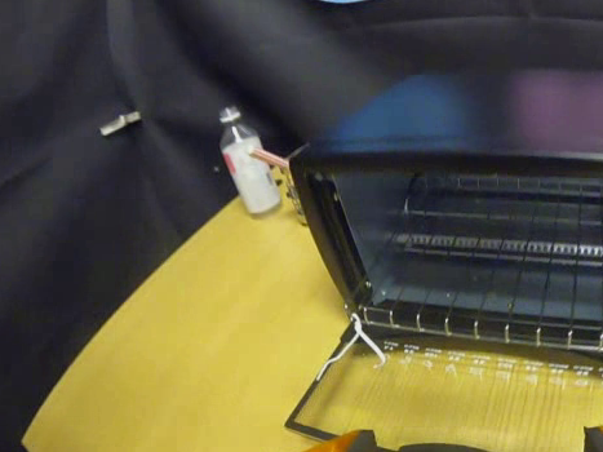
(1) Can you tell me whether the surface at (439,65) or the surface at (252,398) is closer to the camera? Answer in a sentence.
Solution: Of the surface at (439,65) and the surface at (252,398), the one in front from the camera's view is the surface at (252,398).
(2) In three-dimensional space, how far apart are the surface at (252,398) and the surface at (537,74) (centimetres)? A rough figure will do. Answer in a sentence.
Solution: The segment joining the surface at (252,398) and the surface at (537,74) has a length of 43 centimetres.
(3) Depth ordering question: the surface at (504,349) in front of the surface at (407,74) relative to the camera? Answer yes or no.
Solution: Yes.
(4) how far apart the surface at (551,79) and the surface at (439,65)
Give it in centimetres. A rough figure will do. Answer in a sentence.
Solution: The direct distance between the surface at (551,79) and the surface at (439,65) works out to 45 centimetres.
